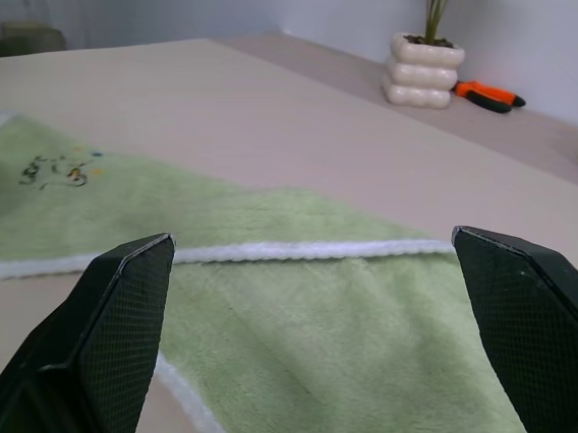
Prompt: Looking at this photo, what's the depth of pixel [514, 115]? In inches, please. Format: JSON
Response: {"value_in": 22.7}

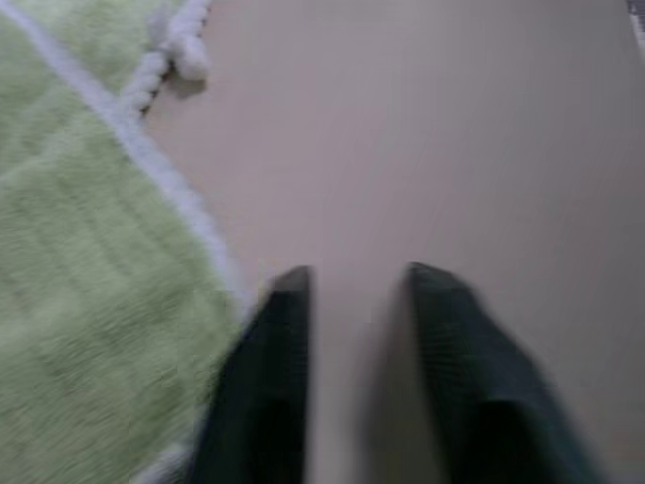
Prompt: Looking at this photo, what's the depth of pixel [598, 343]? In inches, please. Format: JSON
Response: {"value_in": 3.2}

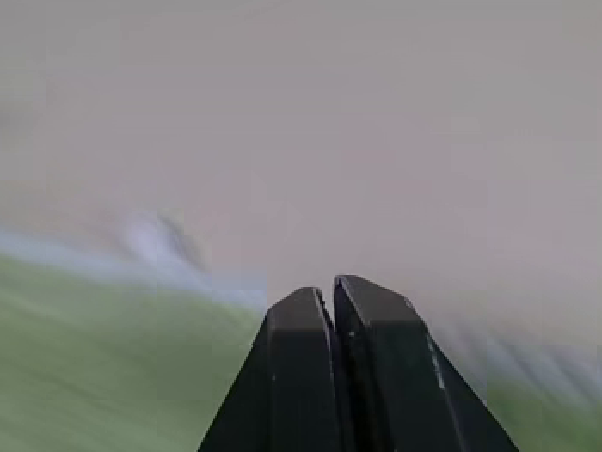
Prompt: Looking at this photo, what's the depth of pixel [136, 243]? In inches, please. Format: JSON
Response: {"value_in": 7.8}

